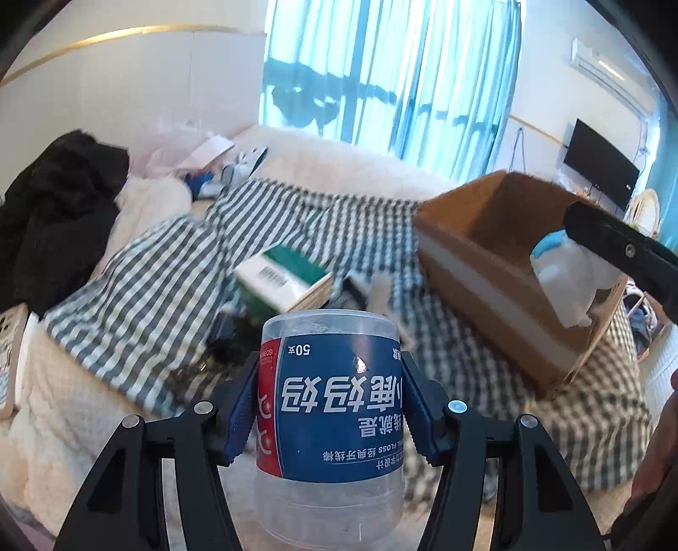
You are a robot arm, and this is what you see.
**Check whether the camera can see a checked cloth.**
Yes.

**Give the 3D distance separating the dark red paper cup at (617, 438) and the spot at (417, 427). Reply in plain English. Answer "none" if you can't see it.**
none

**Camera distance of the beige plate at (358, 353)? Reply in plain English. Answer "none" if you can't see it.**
none

